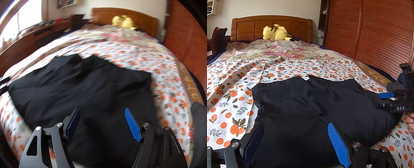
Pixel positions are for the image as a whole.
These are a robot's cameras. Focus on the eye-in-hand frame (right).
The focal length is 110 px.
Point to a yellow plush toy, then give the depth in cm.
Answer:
[275, 32], 134.5 cm

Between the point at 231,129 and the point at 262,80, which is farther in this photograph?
the point at 262,80

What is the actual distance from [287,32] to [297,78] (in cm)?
133.7

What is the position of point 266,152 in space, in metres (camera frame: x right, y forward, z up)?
(-0.060, 0.114, -0.095)

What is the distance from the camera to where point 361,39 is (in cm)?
100.6

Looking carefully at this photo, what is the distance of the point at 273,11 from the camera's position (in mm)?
1409

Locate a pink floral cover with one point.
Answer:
(281,50)

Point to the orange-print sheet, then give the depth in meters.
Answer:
[213, 101], 0.221 meters

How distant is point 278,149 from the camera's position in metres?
0.12

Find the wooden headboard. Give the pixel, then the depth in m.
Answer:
[247,26], 1.274 m

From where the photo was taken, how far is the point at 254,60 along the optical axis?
558mm

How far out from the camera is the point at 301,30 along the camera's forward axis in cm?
168.2

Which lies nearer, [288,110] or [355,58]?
[288,110]

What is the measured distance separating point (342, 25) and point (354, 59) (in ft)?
1.68

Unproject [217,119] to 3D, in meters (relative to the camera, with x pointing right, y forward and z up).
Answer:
(-0.231, 0.178, -0.083)

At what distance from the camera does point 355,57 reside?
3.699ft

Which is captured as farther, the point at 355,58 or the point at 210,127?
the point at 355,58

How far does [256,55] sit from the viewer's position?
30.09 inches

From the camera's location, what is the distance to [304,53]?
978mm

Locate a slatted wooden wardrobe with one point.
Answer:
[376, 24]

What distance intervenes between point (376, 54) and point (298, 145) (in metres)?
1.06

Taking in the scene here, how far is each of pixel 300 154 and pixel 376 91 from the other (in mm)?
529
